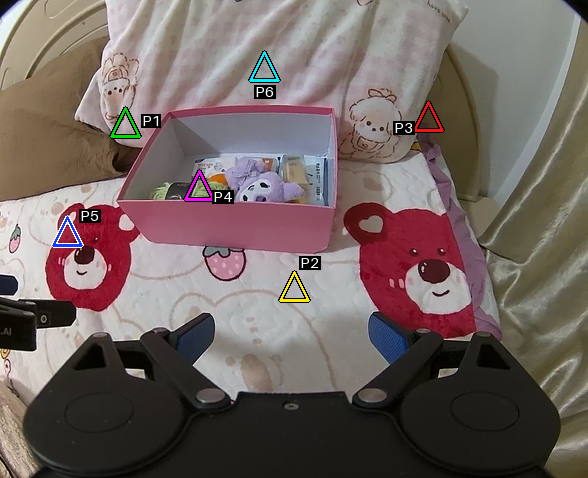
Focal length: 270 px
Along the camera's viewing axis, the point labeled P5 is 409 millimeters out.
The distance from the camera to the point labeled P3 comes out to 516 millimeters.
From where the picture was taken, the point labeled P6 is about 367 millimeters away.
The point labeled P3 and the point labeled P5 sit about 816 millimeters from each other.
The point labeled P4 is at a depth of 352 millimeters.
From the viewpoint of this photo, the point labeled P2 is 357 millimeters away.
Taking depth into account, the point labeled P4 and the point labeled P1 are 244 millimeters apart.
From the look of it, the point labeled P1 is 399 millimeters from the camera.
